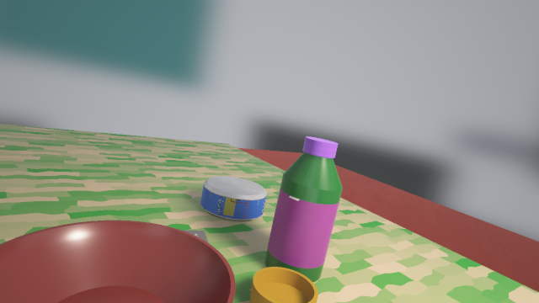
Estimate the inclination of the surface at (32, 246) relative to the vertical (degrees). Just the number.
34

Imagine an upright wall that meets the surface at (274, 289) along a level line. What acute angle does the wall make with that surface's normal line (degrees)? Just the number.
0

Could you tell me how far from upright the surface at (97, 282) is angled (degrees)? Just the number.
50

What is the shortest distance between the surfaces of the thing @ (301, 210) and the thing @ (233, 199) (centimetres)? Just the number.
7

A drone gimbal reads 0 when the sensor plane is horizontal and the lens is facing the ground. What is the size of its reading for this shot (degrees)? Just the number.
81

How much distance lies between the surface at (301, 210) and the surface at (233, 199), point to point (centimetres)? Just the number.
13

